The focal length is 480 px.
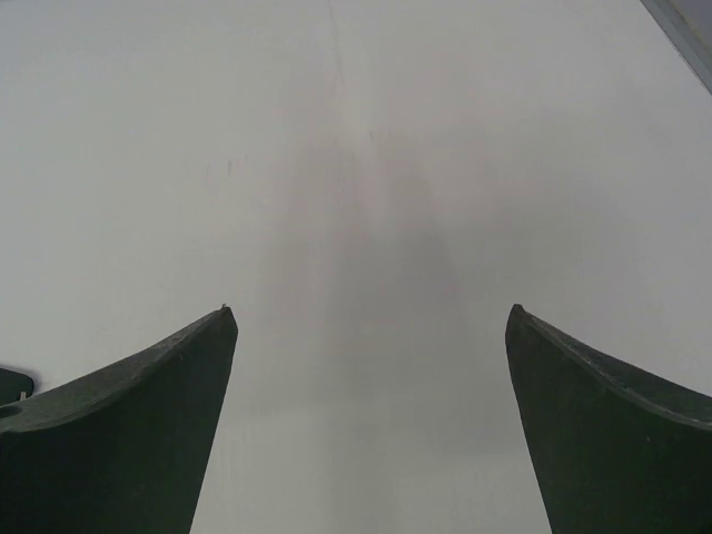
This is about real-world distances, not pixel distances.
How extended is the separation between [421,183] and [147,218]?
16.7 centimetres

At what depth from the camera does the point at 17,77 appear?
0.388 meters

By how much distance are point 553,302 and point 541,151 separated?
99mm

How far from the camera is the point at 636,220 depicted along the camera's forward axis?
250mm

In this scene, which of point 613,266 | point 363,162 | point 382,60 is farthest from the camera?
point 382,60

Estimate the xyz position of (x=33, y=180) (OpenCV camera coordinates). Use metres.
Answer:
(-0.215, -0.058, 0.325)

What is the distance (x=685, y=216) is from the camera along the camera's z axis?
24.7cm

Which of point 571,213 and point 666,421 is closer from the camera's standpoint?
point 666,421

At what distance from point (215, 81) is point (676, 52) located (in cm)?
32.1

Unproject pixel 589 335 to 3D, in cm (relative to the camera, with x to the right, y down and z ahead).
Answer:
(11.1, 3.3, 22.3)

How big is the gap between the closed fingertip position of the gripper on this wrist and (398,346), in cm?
8.8

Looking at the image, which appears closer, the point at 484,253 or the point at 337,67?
the point at 484,253

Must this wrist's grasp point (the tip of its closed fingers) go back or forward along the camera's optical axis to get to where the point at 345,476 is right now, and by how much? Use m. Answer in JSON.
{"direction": "forward", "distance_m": 0.058}

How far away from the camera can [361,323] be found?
0.242 m

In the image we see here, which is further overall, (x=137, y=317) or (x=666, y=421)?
(x=137, y=317)

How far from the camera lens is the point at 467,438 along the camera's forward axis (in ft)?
0.682

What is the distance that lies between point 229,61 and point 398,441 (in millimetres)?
299

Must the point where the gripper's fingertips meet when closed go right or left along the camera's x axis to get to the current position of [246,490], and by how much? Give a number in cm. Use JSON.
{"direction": "left", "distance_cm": 5.2}

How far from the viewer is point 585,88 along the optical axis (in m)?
0.303

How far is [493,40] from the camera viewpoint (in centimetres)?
33.7

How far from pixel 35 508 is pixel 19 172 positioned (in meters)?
0.340

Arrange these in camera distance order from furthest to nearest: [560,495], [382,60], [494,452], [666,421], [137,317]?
[382,60] > [137,317] > [494,452] > [560,495] > [666,421]

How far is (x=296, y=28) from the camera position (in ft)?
1.225

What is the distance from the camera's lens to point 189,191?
0.302 metres

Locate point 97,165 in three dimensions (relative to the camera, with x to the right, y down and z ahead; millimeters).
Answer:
(-172, -68, 325)

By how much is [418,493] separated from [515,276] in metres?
0.115

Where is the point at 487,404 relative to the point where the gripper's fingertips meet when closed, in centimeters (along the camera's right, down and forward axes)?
(5.6, 4.5, 6.4)
